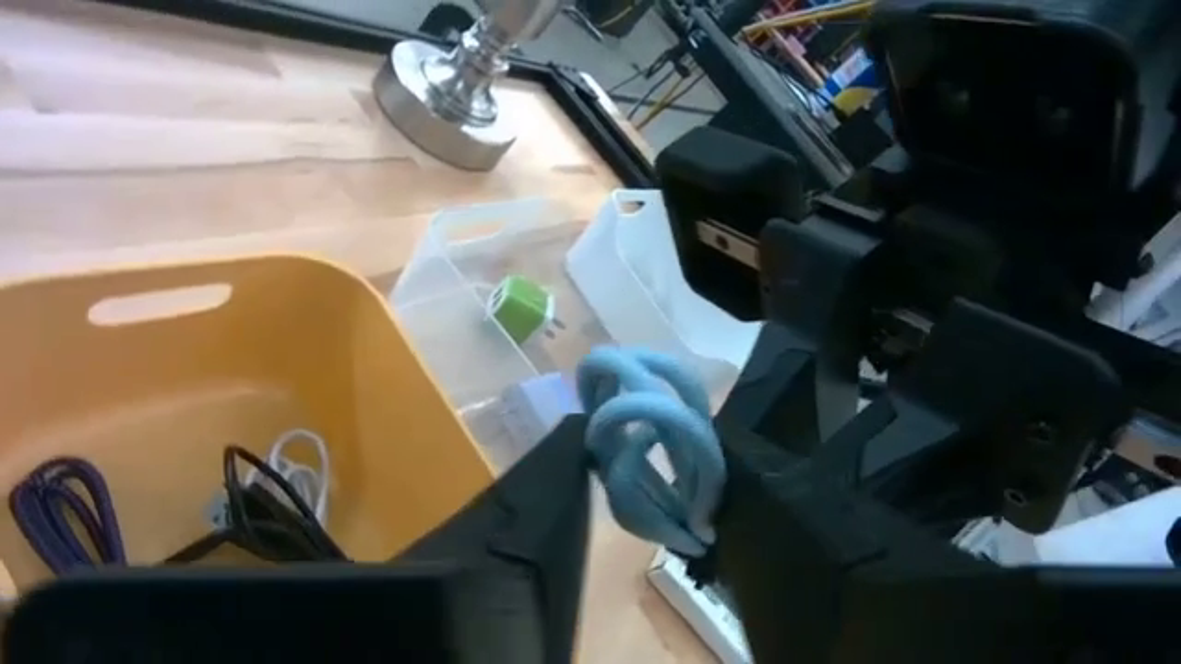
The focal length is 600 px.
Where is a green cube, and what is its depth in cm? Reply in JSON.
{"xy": [523, 303], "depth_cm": 41.9}
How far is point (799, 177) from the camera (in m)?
0.19
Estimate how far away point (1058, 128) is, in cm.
11.6
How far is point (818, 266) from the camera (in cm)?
15.5
